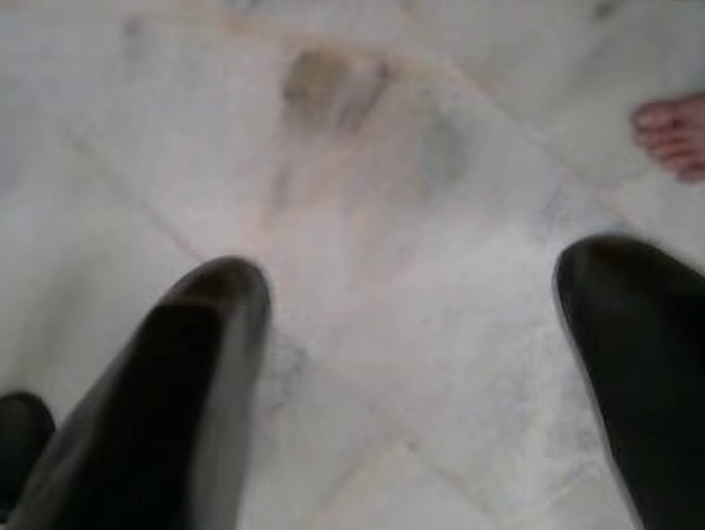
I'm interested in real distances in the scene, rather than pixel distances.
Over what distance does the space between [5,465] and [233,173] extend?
35.4cm

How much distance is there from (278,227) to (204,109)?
0.138 meters

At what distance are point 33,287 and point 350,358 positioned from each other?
32.1 centimetres

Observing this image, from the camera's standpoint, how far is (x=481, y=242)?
653 mm

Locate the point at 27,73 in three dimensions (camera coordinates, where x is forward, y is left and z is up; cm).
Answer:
(61.3, 32.1, 18.9)

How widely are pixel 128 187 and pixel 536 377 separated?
45.2 cm

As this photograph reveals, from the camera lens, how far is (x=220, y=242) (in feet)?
2.065

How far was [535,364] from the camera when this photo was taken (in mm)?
654

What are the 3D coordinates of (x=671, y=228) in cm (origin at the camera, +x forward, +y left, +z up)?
(67.8, -33.1, 3.7)

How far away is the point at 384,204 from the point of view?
64.5cm

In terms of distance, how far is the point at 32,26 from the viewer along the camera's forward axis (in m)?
0.614

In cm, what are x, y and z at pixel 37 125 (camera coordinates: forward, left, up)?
(61.4, 31.2, 13.7)

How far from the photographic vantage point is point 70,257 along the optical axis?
61.5 centimetres

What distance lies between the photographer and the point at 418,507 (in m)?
0.643

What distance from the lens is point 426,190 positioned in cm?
64.9

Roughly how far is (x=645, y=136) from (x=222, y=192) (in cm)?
44.0

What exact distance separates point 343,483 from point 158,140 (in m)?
0.390

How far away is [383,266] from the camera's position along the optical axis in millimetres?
643
